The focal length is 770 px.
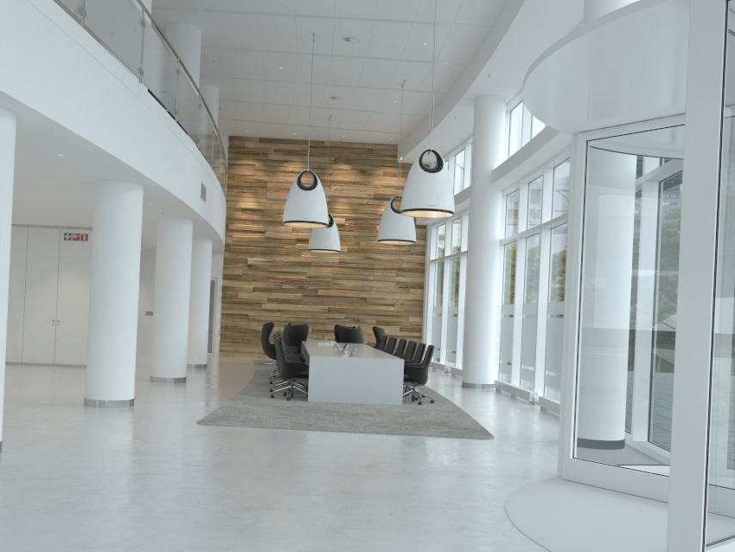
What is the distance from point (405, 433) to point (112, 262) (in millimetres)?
4593

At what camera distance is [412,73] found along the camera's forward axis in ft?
55.5

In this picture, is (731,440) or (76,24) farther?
(76,24)

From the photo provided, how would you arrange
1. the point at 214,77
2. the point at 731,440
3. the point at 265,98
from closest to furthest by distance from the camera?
the point at 731,440 < the point at 214,77 < the point at 265,98

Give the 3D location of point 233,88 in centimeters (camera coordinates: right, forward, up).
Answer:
(-322, 1848, 446)

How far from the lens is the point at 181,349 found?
14223 mm

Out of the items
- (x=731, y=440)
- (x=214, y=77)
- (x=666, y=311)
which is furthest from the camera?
(x=214, y=77)

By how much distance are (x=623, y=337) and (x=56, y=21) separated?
5.89 m

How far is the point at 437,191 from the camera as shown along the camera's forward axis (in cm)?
1211

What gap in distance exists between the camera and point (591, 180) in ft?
22.7

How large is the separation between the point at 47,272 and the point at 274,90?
266 inches

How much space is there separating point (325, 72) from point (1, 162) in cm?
1105

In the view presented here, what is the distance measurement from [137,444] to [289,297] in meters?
15.7

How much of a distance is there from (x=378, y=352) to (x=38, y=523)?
984 centimetres

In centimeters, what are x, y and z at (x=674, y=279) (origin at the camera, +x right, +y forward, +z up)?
(248, 628, -3)

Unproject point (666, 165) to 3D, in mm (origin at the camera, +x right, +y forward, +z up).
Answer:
(2445, 6417, 899)

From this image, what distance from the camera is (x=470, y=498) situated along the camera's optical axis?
5.95 m

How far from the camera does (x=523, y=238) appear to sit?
15.5 meters

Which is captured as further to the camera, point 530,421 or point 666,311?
point 530,421

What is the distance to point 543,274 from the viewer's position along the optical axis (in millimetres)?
13880

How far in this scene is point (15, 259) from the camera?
1675 cm

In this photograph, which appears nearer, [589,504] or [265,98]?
[589,504]

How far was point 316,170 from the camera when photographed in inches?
924
